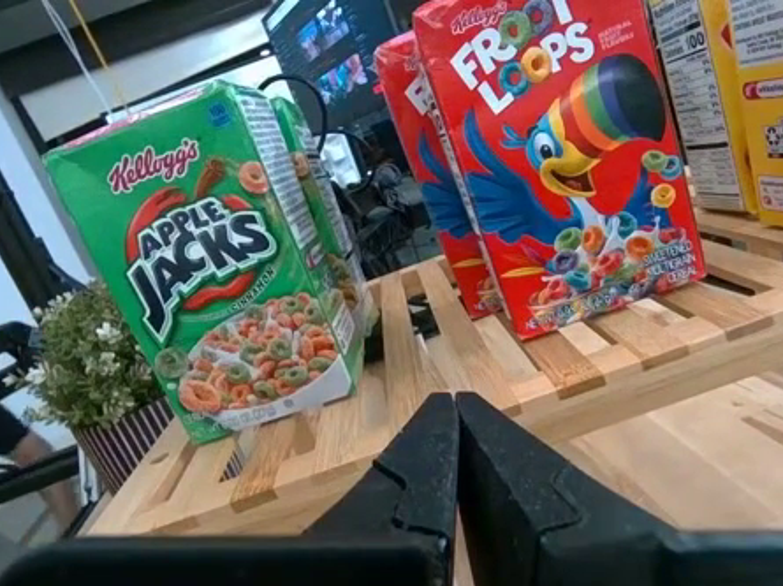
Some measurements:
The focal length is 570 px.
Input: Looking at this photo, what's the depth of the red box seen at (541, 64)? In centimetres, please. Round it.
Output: 19 centimetres.
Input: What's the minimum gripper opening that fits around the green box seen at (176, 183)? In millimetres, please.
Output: 79 millimetres.
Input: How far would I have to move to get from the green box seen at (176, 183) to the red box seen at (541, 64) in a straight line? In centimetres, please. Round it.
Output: 13 centimetres.
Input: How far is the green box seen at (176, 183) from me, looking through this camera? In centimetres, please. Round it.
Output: 20 centimetres.
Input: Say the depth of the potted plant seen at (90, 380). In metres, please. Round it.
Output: 0.50 metres.
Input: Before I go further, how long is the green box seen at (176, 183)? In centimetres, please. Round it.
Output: 12 centimetres.
